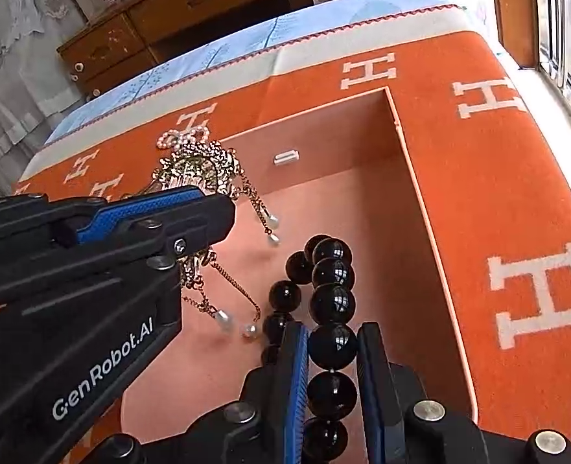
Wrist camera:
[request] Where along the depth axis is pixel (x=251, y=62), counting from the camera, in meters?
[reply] The depth is 0.428 m.
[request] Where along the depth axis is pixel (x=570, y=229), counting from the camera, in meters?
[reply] The depth is 0.162 m.
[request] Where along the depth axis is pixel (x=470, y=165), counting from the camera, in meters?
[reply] The depth is 0.214 m.
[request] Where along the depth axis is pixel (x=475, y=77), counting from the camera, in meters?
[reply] The depth is 0.264 m.
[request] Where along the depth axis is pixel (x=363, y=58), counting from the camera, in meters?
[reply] The depth is 0.339 m.
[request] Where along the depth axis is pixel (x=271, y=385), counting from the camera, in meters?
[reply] The depth is 0.090 m.
